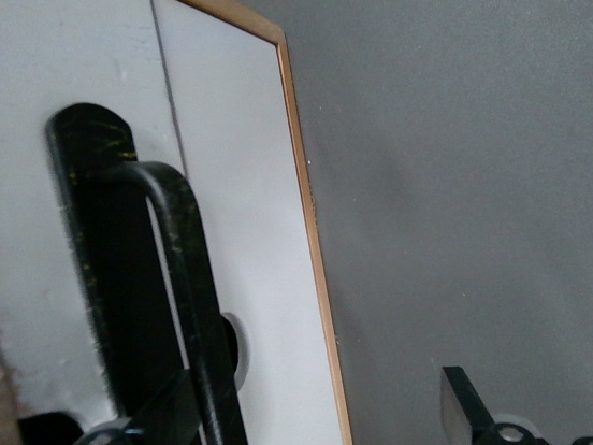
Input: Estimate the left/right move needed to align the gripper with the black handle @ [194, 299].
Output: left: 36 millimeters
